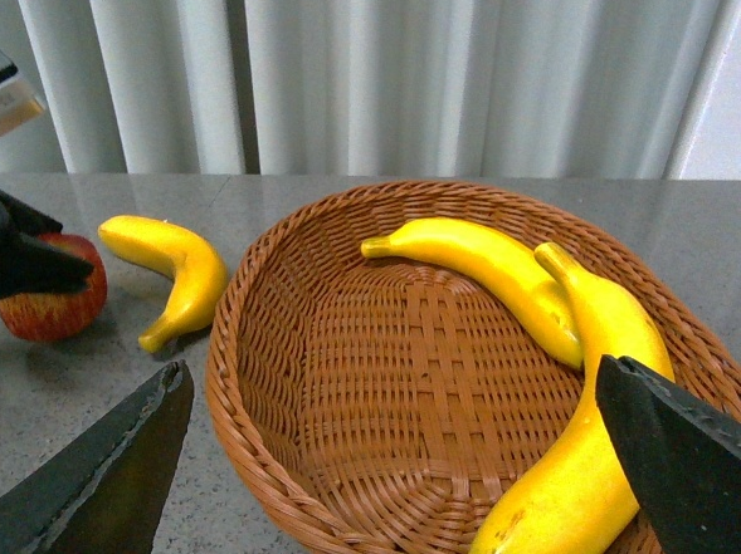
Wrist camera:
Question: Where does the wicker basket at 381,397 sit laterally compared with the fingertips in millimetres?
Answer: Right by 16 mm.

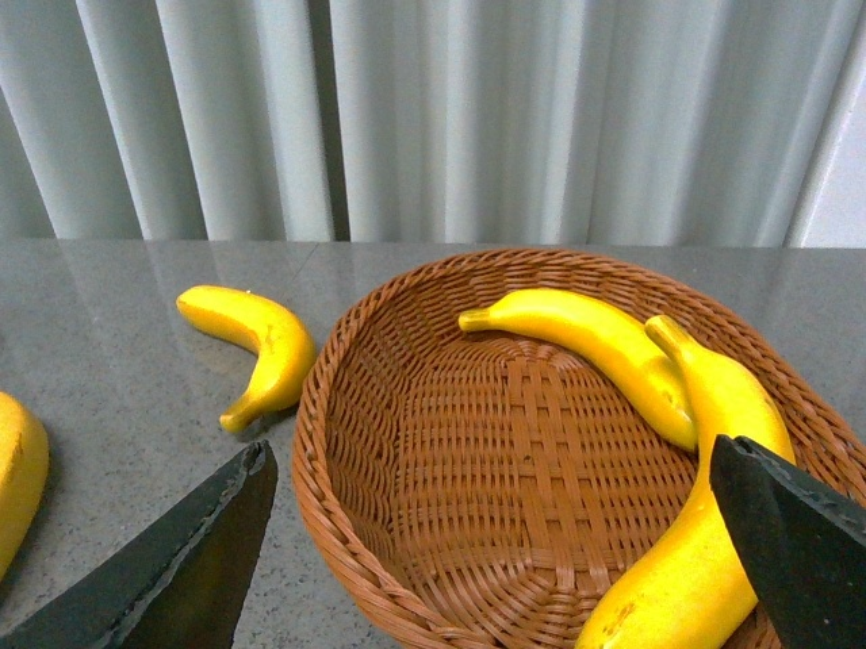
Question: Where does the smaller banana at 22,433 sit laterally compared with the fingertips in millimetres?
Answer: Left by 232 mm.

